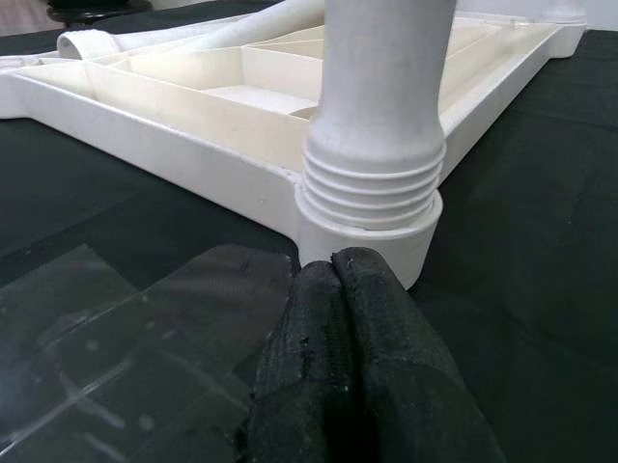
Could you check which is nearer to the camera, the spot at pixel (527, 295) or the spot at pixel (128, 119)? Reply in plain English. The spot at pixel (527, 295), it seems.
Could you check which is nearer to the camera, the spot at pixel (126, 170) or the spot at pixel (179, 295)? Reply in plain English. The spot at pixel (179, 295), it seems.
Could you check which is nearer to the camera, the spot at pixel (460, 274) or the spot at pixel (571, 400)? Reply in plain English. The spot at pixel (571, 400), it seems.
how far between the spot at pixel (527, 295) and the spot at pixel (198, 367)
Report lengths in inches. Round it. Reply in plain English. Roughly 5 in in a straight line.
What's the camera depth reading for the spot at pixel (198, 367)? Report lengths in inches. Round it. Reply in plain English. It's 5 in away.
